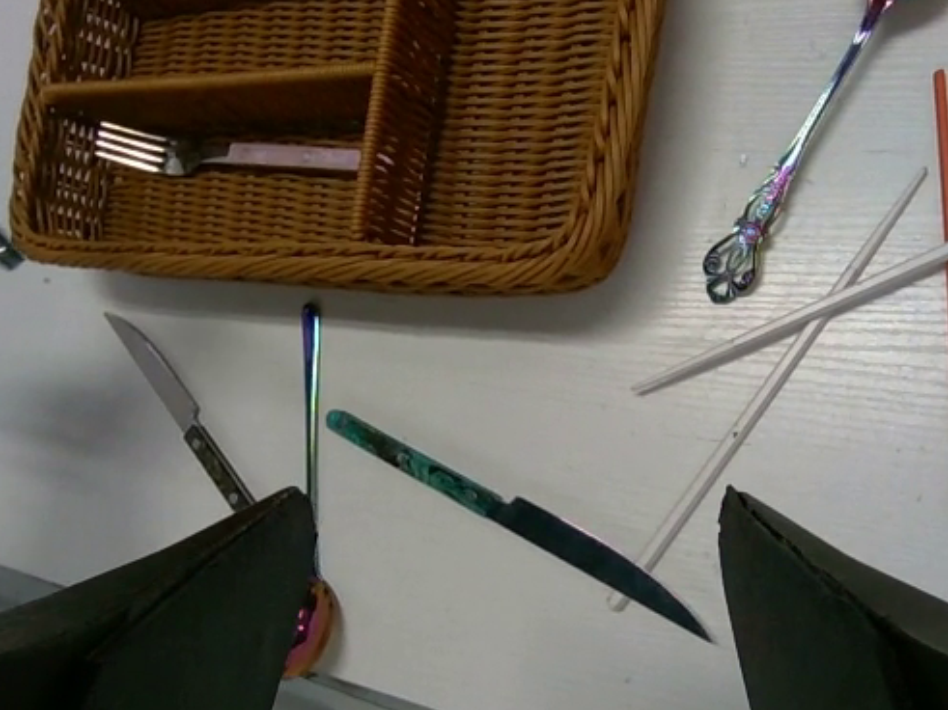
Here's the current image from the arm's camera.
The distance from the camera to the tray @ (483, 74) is 40 cm.
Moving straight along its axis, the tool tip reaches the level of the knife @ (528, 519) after 11 cm.
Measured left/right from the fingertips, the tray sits 3 cm to the left.
